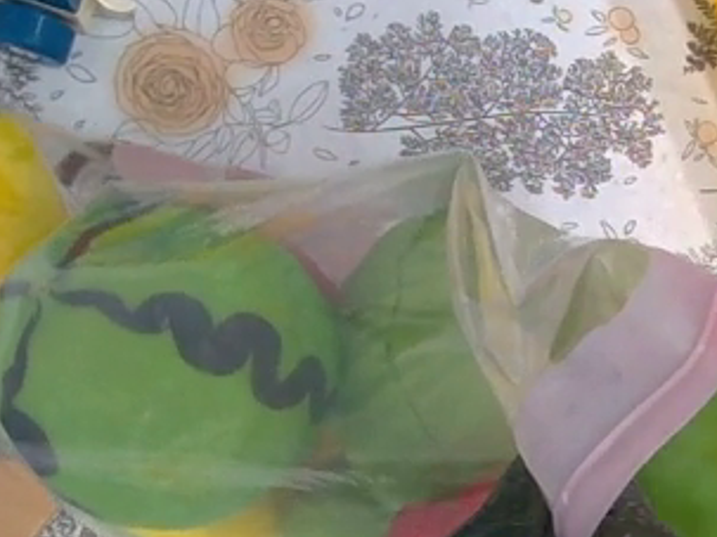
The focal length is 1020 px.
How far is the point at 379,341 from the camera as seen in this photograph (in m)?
0.227

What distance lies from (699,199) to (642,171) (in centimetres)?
2.8

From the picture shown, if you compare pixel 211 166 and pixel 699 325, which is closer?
pixel 699 325

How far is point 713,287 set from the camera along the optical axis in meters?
0.121

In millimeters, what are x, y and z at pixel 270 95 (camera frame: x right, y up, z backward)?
(-30, 65, -404)

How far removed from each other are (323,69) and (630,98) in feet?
0.409

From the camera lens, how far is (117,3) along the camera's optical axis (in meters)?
0.383

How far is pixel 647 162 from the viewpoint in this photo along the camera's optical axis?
0.413 m

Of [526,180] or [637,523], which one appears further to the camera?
[526,180]

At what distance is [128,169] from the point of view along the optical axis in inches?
15.25

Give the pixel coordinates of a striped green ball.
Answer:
(159, 365)

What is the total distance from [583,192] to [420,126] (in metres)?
0.071

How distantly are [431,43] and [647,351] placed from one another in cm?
30.6

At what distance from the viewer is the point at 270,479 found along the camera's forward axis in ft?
0.746

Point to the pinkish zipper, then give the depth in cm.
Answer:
(644, 372), 11.8 cm

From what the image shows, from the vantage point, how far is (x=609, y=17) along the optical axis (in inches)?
16.38

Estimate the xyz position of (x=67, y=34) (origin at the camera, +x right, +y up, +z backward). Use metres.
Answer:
(-0.096, 0.080, -0.386)

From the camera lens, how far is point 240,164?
40.1cm
